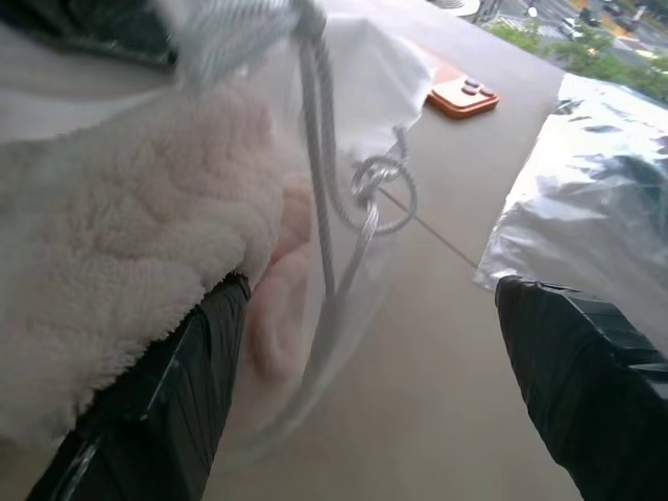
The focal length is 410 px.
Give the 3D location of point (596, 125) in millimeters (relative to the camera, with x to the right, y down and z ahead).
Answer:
(234, -109, 356)

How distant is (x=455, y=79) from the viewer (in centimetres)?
42.9

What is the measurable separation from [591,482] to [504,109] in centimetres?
42.0

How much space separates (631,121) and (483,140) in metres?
0.127

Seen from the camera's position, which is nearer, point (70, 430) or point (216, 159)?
point (70, 430)

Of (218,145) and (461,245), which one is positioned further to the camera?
(461,245)

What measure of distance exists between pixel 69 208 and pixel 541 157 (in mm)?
361

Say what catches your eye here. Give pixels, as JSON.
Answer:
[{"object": "white cord", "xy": [324, 210]}]

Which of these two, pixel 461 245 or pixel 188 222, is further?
pixel 461 245

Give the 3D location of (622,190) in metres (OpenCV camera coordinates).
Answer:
(0.211, -0.043, 0.292)

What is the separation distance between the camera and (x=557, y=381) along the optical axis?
0.073 m

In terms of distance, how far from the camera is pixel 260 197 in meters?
0.093

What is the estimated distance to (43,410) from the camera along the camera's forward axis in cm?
5.6

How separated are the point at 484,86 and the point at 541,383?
1.352ft

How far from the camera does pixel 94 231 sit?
0.062m

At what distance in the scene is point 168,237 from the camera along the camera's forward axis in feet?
0.229

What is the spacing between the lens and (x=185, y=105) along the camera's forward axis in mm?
83

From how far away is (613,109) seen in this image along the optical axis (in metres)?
0.378
